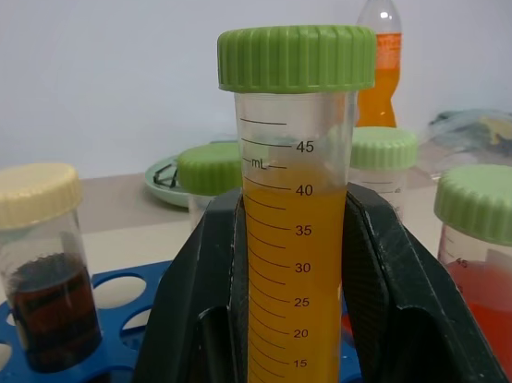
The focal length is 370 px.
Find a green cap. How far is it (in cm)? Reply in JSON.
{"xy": [314, 57], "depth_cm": 6.9}
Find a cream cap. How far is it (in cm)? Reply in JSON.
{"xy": [14, 197], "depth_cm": 11.9}
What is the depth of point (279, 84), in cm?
7.2
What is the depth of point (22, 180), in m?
0.129
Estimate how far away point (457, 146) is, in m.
0.589
